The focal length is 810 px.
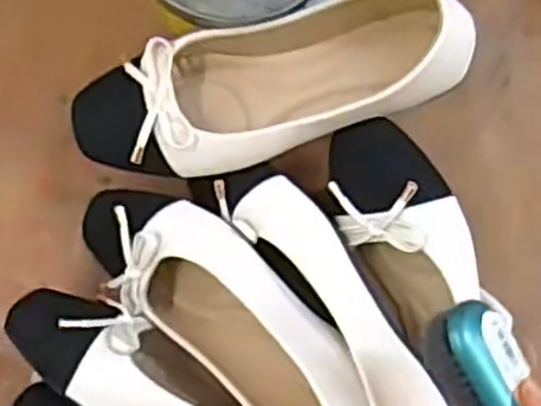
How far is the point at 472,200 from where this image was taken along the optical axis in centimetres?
59.4

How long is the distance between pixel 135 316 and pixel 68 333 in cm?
5.0

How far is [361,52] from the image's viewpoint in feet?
1.688

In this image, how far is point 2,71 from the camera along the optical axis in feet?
1.986

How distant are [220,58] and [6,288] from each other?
0.740 feet

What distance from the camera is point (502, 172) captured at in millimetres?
599

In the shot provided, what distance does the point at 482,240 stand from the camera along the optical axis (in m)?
0.594

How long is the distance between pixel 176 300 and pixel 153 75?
6.37 inches

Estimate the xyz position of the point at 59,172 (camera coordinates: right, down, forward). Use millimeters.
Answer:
(-150, -22, 610)

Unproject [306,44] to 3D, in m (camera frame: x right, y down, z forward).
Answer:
(0.024, -0.101, 0.518)

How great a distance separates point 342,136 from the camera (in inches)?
20.47

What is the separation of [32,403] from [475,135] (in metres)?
0.358

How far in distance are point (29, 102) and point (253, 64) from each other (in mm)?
174

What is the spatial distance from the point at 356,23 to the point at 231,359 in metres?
0.242

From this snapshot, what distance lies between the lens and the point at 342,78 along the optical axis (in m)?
0.523

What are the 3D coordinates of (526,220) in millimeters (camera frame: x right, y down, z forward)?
(196, 13, 598)

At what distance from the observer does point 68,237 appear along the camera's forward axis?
0.608 meters

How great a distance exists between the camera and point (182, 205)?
0.540 meters
